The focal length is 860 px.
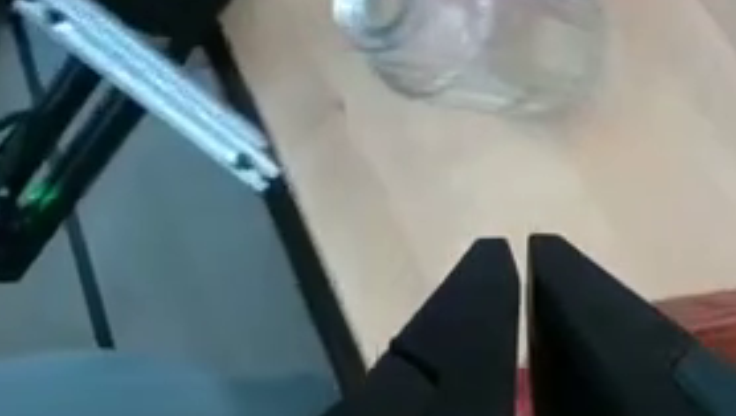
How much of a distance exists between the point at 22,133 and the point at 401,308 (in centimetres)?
34.3

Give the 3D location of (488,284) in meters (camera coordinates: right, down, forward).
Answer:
(0.013, 0.008, 0.089)

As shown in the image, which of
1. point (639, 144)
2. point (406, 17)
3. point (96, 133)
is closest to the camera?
point (406, 17)

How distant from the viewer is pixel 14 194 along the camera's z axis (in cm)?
61.9

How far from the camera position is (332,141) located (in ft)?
1.405

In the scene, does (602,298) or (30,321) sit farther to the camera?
(30,321)

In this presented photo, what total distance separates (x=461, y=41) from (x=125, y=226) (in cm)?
198.3

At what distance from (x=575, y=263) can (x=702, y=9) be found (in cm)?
23.5

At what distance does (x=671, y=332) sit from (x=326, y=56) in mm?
369

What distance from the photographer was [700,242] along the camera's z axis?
294 mm

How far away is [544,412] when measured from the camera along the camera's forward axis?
0.089 metres

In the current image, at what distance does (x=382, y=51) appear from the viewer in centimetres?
27.8

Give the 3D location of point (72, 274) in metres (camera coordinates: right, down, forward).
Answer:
(-0.765, 0.166, 2.336)

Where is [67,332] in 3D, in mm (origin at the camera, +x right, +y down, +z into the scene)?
(-775, 317, 2340)

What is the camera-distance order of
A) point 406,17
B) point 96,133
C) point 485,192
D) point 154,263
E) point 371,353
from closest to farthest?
point 406,17
point 485,192
point 371,353
point 96,133
point 154,263

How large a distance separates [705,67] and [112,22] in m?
0.293

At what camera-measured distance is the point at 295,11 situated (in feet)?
1.481

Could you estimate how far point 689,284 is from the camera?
0.974 feet

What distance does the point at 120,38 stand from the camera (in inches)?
17.37

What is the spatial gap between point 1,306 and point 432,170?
250.9 cm

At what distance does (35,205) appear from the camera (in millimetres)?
615

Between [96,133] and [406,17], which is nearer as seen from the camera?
[406,17]

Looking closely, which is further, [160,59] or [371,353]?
[160,59]
